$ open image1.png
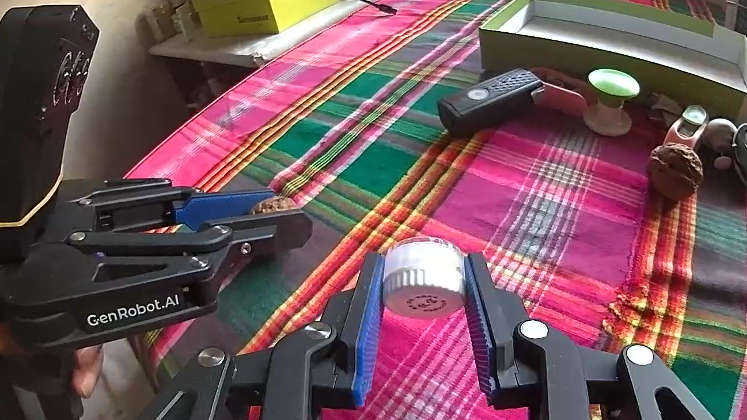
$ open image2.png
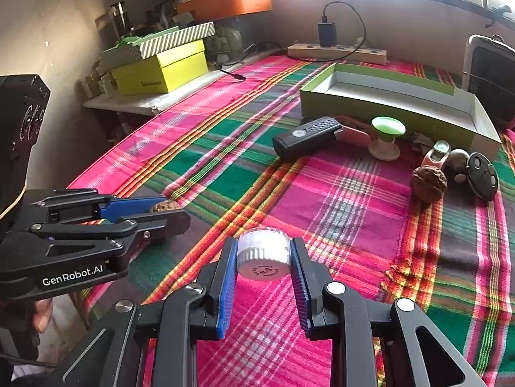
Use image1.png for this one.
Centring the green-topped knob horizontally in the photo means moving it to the left.
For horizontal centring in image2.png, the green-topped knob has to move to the left.
